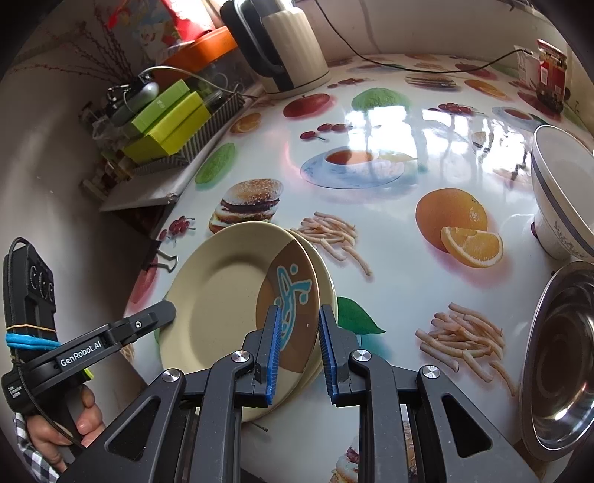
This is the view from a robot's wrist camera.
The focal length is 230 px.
Range to the spot at pixel (473, 194)? Tell me briefly.
Answer:
The camera is 15.1 cm from the spot at pixel (473, 194).
Range to the spot at pixel (393, 155)? Tell me briefly.
Answer:
The camera is 20.4 cm from the spot at pixel (393, 155).
Range to the spot at pixel (232, 217)? Tell me briefly.
Answer:
The camera is 25.1 cm from the spot at pixel (232, 217).
Range to the spot at pixel (241, 386)? Tell me briefly.
Answer:
The camera is 6.8 cm from the spot at pixel (241, 386).
Range to the spot at pixel (115, 344)? Tell me briefly.
Answer:
The camera is 10.2 cm from the spot at pixel (115, 344).
Range to the spot at pixel (279, 411)? Tell me briefly.
Answer:
The camera is 13.5 cm from the spot at pixel (279, 411).
